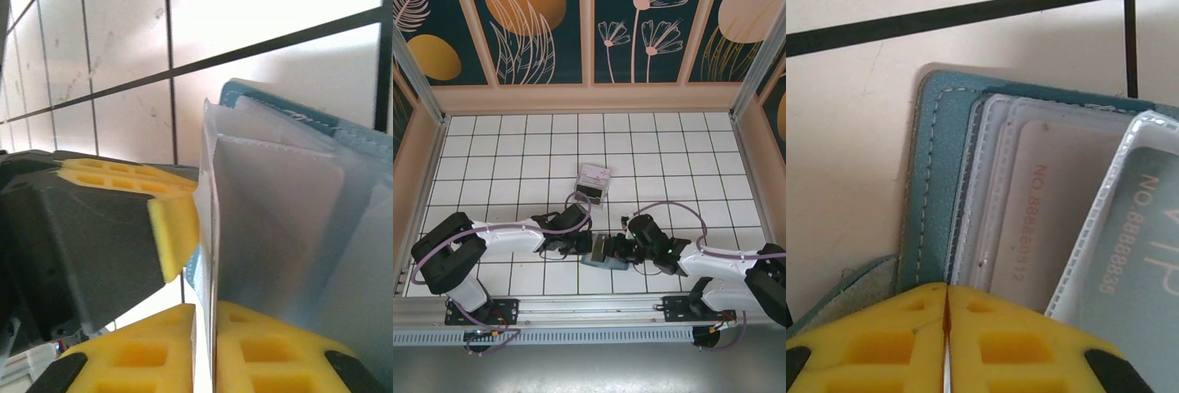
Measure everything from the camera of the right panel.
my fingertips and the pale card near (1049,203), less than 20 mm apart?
no

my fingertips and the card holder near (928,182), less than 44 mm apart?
yes

